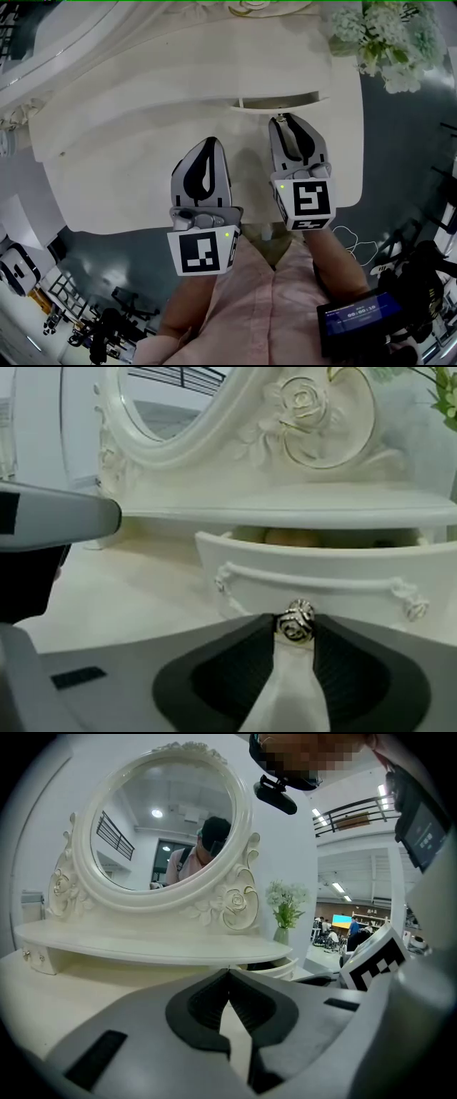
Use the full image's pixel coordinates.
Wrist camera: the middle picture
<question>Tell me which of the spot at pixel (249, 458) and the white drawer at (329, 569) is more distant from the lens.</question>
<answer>The spot at pixel (249, 458)</answer>
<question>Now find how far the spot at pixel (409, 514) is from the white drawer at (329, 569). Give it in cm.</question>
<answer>Around 5.4 cm</answer>
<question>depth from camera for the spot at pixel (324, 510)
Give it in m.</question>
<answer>Around 0.101 m</answer>
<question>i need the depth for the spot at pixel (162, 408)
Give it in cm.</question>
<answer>Around 357.7 cm</answer>
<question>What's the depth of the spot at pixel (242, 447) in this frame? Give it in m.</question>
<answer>Around 0.256 m</answer>
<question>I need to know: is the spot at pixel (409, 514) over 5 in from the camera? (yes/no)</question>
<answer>No</answer>
